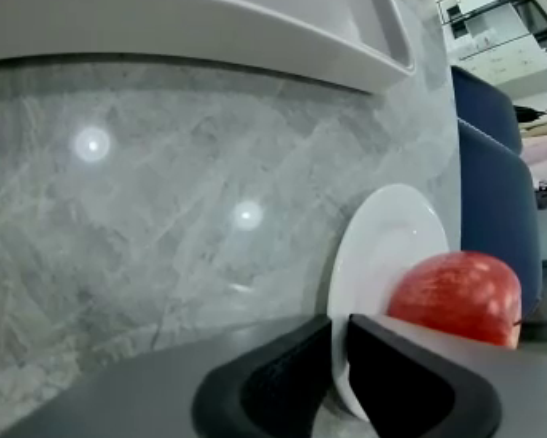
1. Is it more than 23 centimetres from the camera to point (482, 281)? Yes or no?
No
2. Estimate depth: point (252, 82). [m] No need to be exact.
Along the camera's viewing axis, point (252, 82) is 0.10 metres out.
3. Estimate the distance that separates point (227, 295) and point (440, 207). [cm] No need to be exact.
The real-world distance between point (227, 295) and point (440, 207) is approximately 22 centimetres.
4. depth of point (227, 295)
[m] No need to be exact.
Along the camera's viewing axis, point (227, 295) is 0.09 metres out.
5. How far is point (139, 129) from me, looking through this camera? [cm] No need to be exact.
Along the camera's viewing axis, point (139, 129) is 8 centimetres out.
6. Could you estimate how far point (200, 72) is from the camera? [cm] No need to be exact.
The range from the camera to point (200, 72) is 9 centimetres.
